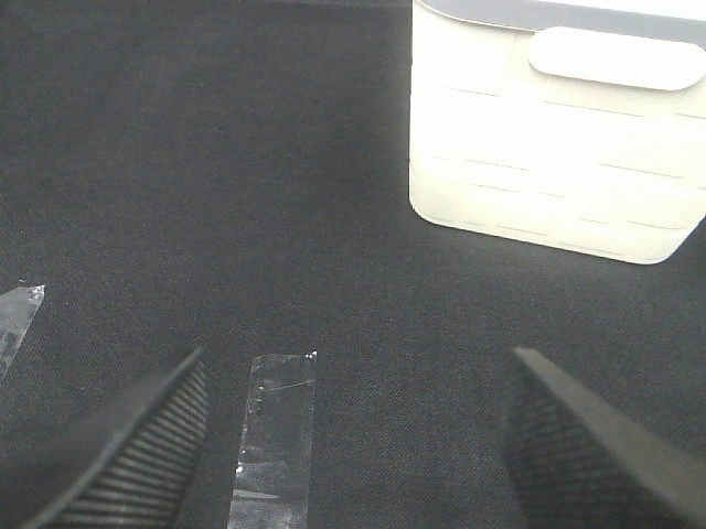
Depth to the surface at (185, 411), please. Tell me briefly. Estimated at 10.5 centimetres.
Say the depth of the surface at (435, 20). Answer in a sentence. It's about 31.4 centimetres away.
How far into the scene is the surface at (254, 366), counting from the camera? Tell me briefly. Maybe 36.6 centimetres.
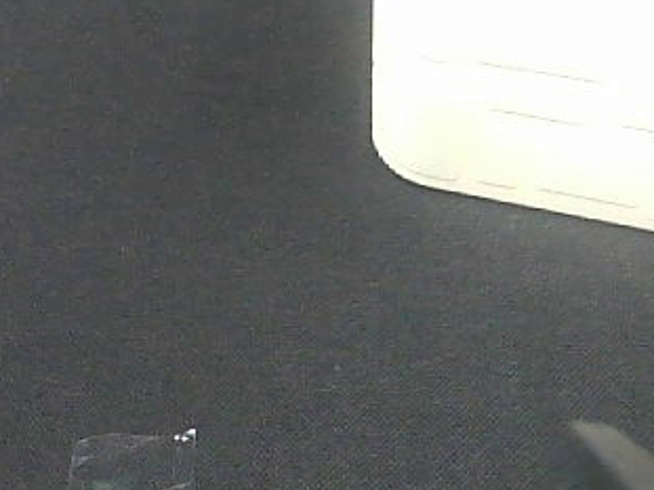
Depth to the surface at (638, 49), please. Tell me briefly. Estimated at 36.2 centimetres.
Say the depth of the surface at (36, 314). Answer in a sentence. It's about 39.6 centimetres away.
How far into the scene is the surface at (89, 192), counting from the camera? Tell me briefly. Maybe 43.3 centimetres.
